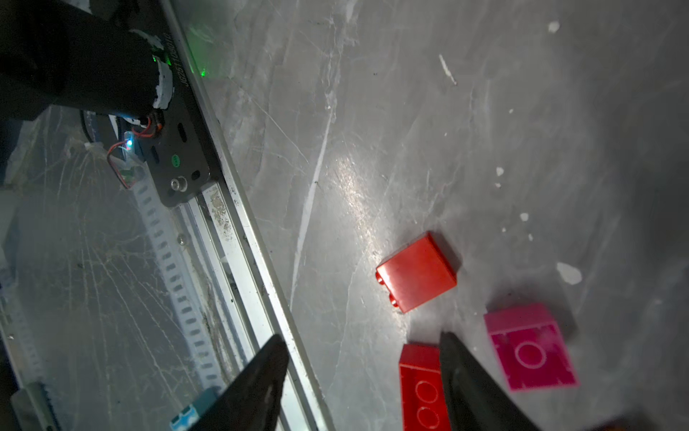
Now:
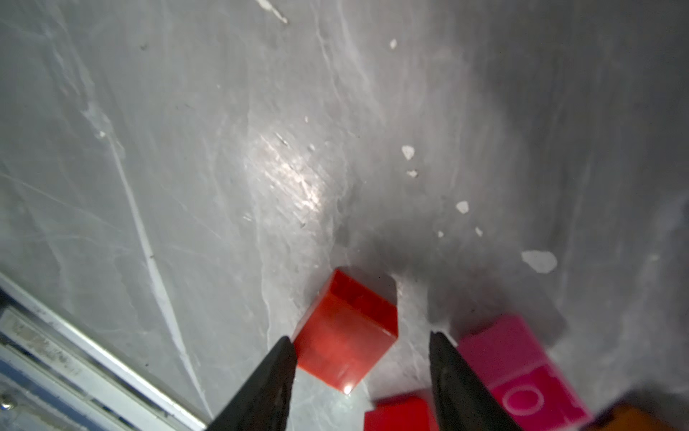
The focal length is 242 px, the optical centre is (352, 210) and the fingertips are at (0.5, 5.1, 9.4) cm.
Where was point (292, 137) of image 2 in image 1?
[433, 141]
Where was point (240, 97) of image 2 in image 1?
[413, 112]
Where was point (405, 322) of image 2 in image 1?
[458, 285]
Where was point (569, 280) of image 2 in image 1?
[588, 296]
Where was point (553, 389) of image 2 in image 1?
[553, 354]
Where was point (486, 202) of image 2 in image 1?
[541, 218]
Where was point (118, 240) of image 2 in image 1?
[302, 165]
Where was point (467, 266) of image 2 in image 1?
[515, 259]
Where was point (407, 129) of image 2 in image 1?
[503, 158]
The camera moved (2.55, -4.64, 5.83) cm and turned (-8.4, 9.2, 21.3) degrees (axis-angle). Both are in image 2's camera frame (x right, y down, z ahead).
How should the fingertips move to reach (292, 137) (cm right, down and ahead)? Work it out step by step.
Match in image 1: (433, 141)
Lens distortion: small
Corrected for the turn = (433, 141) rotated by (8.4, -9.2, -21.3) degrees = (358, 85)
Parallax in x = 358 − 292 = 66 px
Pixels from centre = 358 − 352 = 6 px
Depth = (focal length × move right − pixels from centre × move ahead) ÷ parallax = (242 × 2.55 − 6 × 5.83) ÷ 66 = (617.1 − 34.98) ÷ 66 = 582.12 ÷ 66 = 8.8 cm
Right of the camera ≈ -2.2 cm
Down from the camera ≈ -2.5 cm
Offset = (right, down, depth) − fingertips = (-2.2, -2.5, 8.8) − (0.5, 5.1, 9.4) = (-2.7, -7.6, -0.6) cm
Would the fingertips close on that exact spot? no
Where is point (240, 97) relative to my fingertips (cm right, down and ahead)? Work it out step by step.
Match in image 1: (413, 112)
Lens distortion: small
Corrected for the turn = (413, 112) rotated by (8.4, -9.2, -21.3) degrees = (328, 61)
Parallax in x = 328 − 240 = 88 px
Pixels from centre = 328 − 352 = -24 px
Depth = (focal length × move right − pixels from centre × move ahead) ÷ parallax = (242 × 2.55 − (-24) × 5.83) ÷ 88 = (617.1 − (-139.92)) ÷ 88 = 757.02 ÷ 88 = 8.6 cm
Right of the camera ≈ -4.0 cm
Down from the camera ≈ -3.7 cm
Offset = (right, down, depth) − fingertips = (-4.0, -3.7, 8.6) − (0.5, 5.1, 9.4) = (-4.5, -8.8, -0.8) cm
Would the fingertips close on that exact spot? no
